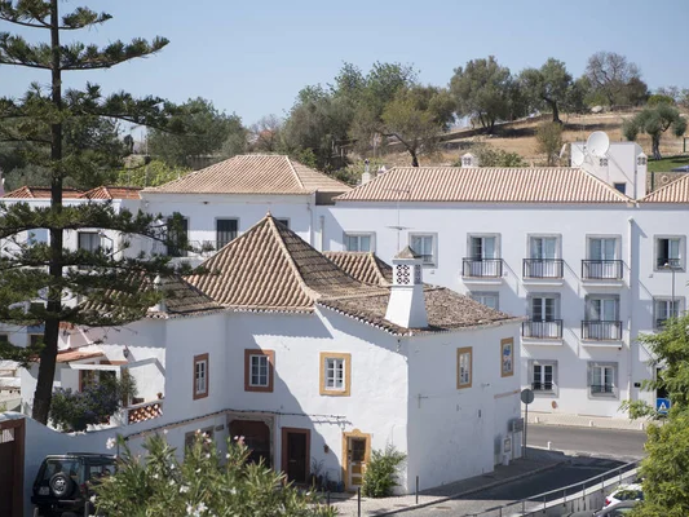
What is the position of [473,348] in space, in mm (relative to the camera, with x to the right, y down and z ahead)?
(3839, 2668, 41571)

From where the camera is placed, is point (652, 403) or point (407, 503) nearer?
point (407, 503)

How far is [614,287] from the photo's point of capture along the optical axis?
54688 millimetres

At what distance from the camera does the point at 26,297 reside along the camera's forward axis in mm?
34078

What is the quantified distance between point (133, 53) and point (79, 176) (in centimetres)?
350

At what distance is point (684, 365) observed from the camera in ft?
114

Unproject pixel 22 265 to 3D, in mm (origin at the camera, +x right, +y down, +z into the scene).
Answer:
(-8094, 179, 35268)

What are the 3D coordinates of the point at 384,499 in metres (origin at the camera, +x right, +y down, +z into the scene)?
(1.07, 6.46, 37.53)

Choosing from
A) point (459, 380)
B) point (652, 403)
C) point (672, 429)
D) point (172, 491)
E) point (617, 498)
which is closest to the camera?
point (172, 491)

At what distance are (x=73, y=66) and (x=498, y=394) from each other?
54.7 feet

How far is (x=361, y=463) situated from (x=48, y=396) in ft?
29.5

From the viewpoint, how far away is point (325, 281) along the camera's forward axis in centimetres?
4194

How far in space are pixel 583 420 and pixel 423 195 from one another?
11.1 metres

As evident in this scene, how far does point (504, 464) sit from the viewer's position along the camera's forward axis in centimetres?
4350

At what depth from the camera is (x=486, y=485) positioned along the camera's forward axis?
40.1 metres

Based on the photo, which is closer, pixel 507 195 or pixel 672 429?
pixel 672 429

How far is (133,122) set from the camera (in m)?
36.3

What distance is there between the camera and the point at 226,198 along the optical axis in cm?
5922

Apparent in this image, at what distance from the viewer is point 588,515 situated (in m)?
34.2

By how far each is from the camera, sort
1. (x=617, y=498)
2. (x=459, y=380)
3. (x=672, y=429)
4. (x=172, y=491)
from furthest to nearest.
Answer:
(x=459, y=380) > (x=617, y=498) > (x=672, y=429) > (x=172, y=491)

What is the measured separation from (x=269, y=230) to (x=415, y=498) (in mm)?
9999

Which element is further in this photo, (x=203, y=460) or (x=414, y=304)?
(x=414, y=304)

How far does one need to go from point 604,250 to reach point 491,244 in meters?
4.45
